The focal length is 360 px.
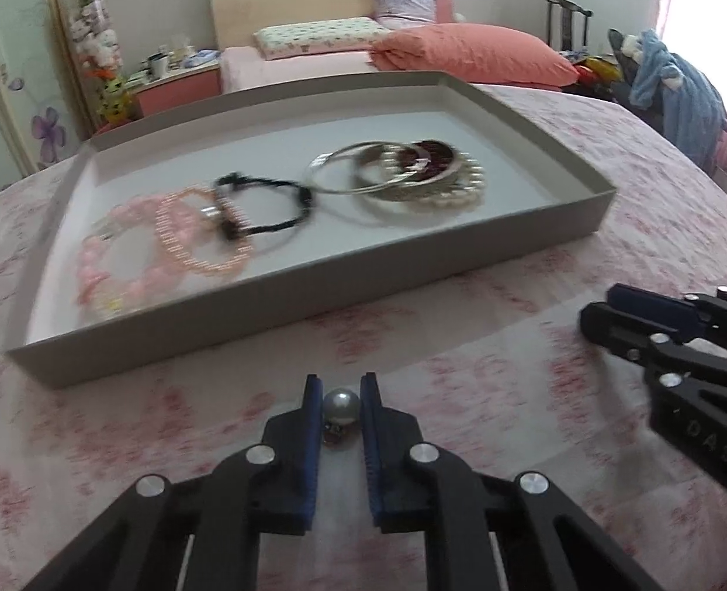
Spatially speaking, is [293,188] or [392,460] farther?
[293,188]

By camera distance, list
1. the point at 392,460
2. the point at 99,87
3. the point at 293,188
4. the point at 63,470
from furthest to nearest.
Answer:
the point at 99,87
the point at 293,188
the point at 63,470
the point at 392,460

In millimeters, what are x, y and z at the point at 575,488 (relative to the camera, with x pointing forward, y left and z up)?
(104, -81, -72)

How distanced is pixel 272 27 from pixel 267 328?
2.055 m

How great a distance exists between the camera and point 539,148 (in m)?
0.221

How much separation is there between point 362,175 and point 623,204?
0.208 metres

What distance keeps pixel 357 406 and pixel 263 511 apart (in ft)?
0.209

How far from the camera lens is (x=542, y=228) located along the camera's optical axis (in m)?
0.160

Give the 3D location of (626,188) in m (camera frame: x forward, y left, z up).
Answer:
(0.241, -0.230, 0.092)

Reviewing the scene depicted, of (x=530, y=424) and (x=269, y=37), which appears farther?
(x=269, y=37)

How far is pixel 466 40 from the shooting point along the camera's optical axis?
961 mm

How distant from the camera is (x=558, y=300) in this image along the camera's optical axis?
0.525 feet

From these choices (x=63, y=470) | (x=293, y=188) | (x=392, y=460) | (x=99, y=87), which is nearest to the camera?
(x=392, y=460)

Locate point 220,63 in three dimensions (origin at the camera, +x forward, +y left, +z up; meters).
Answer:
(1.416, 0.696, 1.166)

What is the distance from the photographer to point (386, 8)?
1587mm

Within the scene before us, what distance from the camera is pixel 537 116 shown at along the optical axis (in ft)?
1.039

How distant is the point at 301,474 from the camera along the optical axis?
70 mm

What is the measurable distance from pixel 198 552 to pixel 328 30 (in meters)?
1.948

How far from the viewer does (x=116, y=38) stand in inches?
48.73

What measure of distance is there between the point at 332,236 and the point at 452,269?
0.204 feet

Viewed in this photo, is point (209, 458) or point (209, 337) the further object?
point (209, 337)

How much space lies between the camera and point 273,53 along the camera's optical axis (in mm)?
1354

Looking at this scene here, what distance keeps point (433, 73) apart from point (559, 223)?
0.211 meters
